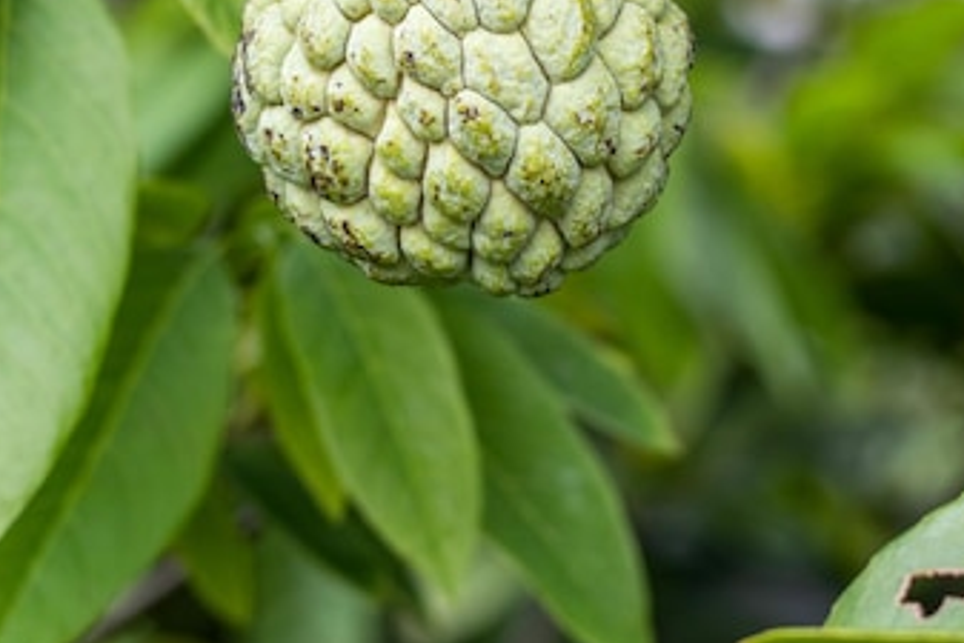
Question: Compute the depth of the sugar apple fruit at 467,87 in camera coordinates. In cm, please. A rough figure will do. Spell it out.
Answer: forty-five centimetres

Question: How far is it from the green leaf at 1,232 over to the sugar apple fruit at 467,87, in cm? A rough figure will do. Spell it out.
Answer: twelve centimetres

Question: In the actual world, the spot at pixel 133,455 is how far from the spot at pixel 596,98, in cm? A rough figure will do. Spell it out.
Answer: seventeen centimetres

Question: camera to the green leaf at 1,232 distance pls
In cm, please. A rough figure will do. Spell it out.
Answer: fifty-three centimetres

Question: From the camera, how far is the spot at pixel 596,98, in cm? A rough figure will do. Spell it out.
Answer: forty-five centimetres

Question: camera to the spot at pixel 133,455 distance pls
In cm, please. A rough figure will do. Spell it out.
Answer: fifty-eight centimetres

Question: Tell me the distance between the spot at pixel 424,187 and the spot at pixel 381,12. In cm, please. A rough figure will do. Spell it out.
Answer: three centimetres

